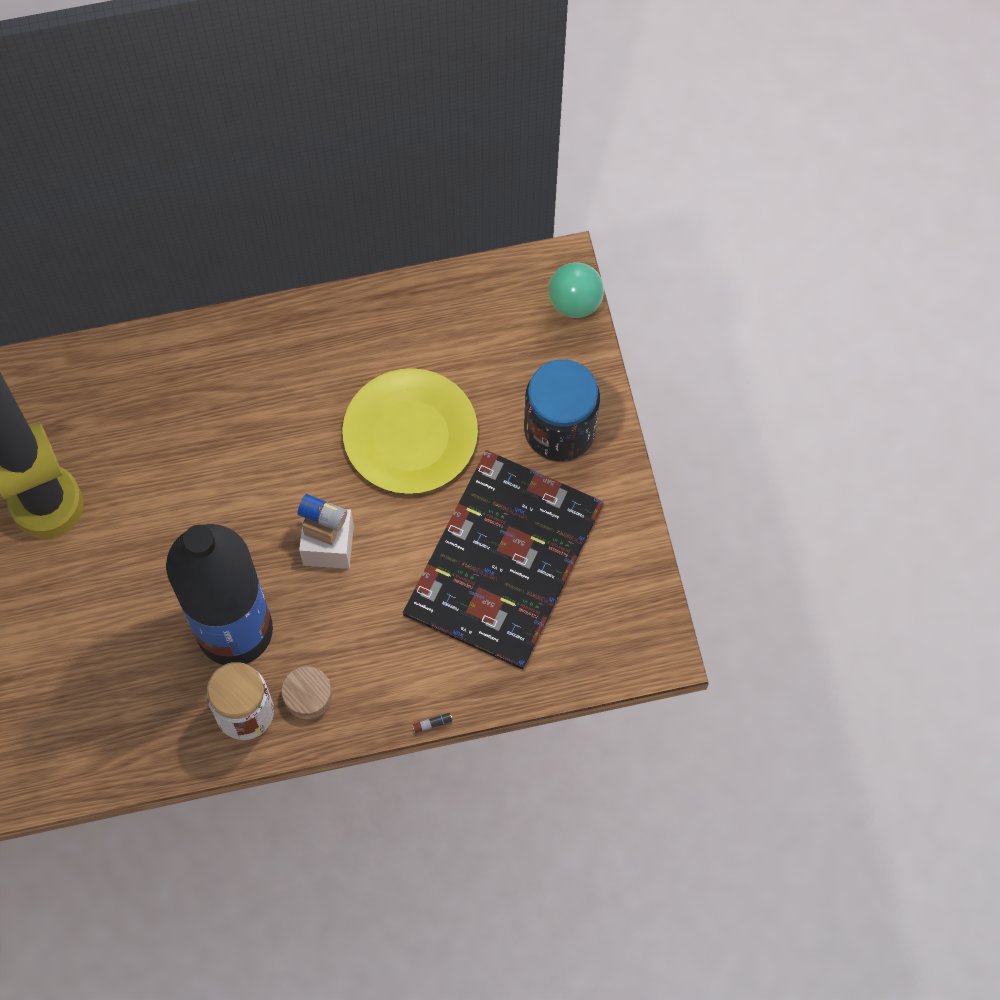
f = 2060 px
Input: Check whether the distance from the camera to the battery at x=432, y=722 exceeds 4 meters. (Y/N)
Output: N
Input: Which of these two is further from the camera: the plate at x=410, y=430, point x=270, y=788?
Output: point x=270, y=788
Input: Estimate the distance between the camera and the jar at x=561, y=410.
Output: roughly 2.33 meters
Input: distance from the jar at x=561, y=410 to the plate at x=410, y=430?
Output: roughly 0.21 meters
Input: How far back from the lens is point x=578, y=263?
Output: roughly 2.46 meters
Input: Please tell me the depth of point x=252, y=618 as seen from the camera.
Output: roughly 2.23 meters
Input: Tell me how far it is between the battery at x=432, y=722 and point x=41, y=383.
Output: roughly 0.63 meters
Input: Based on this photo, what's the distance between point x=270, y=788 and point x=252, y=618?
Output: roughly 0.95 meters
